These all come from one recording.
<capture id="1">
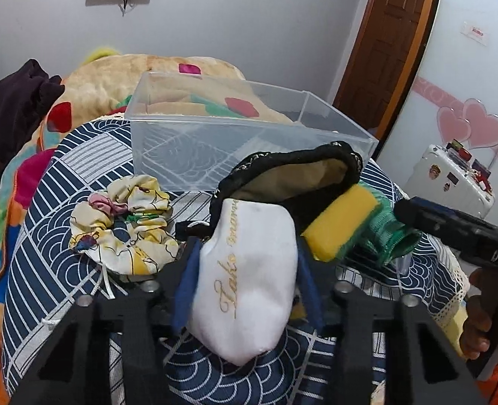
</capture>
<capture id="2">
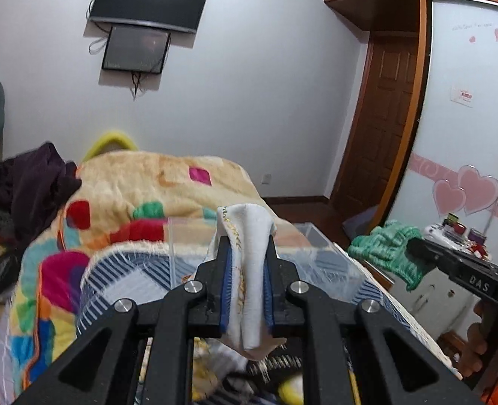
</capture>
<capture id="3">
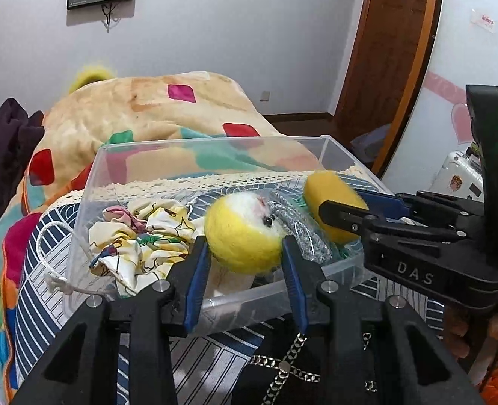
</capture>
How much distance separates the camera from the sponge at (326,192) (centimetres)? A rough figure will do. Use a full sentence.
The photo places the sponge at (326,192) at a depth of 18 cm.
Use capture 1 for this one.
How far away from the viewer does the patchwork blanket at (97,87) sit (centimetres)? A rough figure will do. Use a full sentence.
Seen from the camera, the patchwork blanket at (97,87) lies at a depth of 50 cm.
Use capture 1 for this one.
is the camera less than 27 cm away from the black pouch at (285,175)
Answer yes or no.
yes
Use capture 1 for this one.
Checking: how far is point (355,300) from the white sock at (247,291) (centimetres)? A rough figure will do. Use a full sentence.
The 3D distance between point (355,300) and the white sock at (247,291) comes to 5 cm.
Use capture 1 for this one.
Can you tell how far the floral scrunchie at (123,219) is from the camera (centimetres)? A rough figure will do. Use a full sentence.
The camera is separated from the floral scrunchie at (123,219) by 16 cm.
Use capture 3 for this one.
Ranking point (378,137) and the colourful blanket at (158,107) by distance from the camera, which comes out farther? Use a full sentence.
Of the two, point (378,137) and the colourful blanket at (158,107), the farther is point (378,137).
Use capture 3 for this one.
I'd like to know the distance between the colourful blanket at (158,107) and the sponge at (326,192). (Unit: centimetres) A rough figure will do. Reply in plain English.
Straight-line distance, the colourful blanket at (158,107) to the sponge at (326,192): 52 cm.
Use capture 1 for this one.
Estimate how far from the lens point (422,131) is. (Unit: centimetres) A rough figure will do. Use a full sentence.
Seen from the camera, point (422,131) lies at a depth of 97 cm.
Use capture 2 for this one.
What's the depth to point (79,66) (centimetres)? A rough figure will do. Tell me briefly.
Point (79,66) sits 94 cm from the camera.
